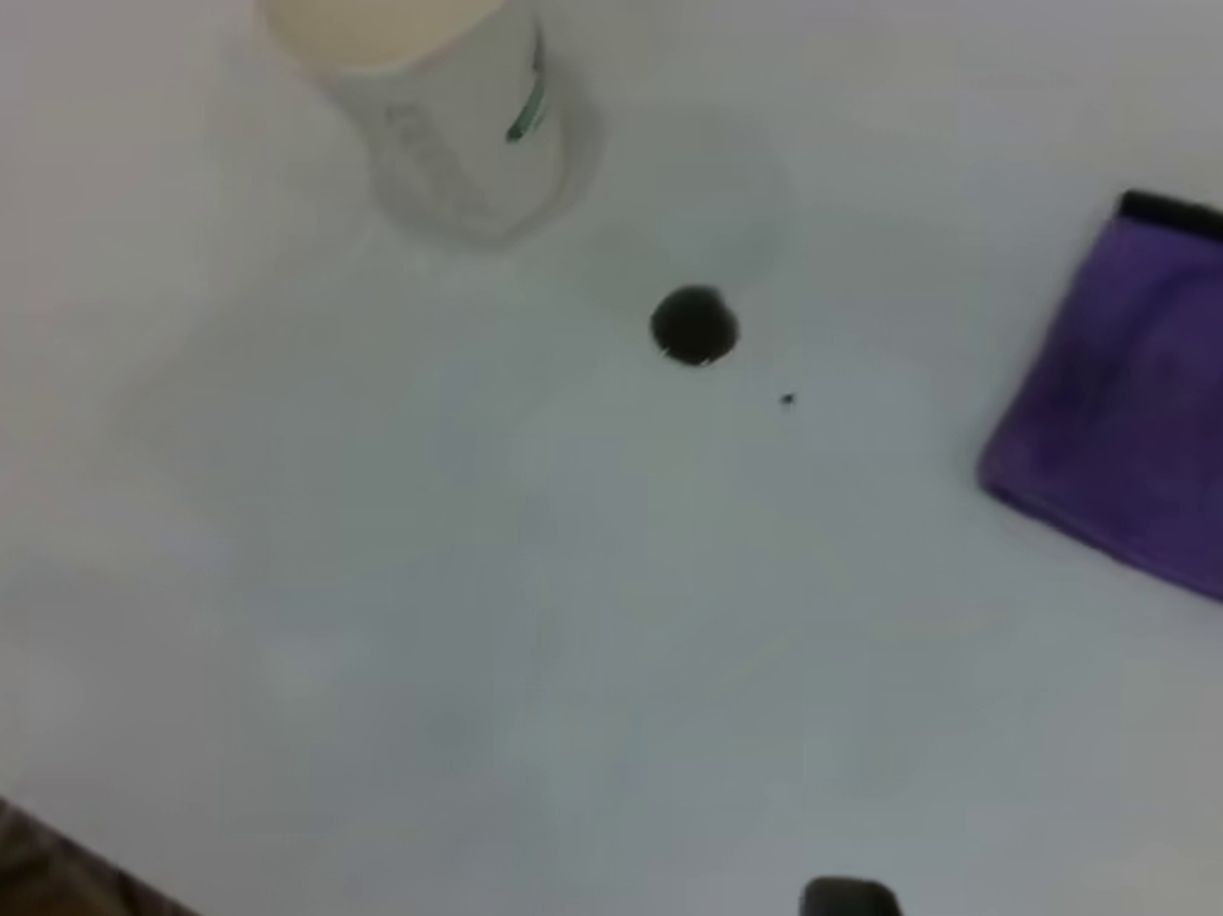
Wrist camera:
Question: is the stain located at (694,327) over 1 cm wide
a. No
b. Yes
Answer: b. Yes

Question: Estimate how far from the lens the stain located at (694,327) is.
a. 52.0 cm
b. 105.0 cm
c. 212.2 cm
Answer: a. 52.0 cm

Question: What's the distance to the rag located at (1204,436) from the camera position?
a. 65.9 cm
b. 129.9 cm
c. 46.9 cm
d. 92.5 cm
Answer: c. 46.9 cm

Question: Compute the norm of the vector from the stain located at (694,327) to the cup located at (419,97).
a. 12.6 cm
b. 26.8 cm
c. 18.4 cm
Answer: a. 12.6 cm

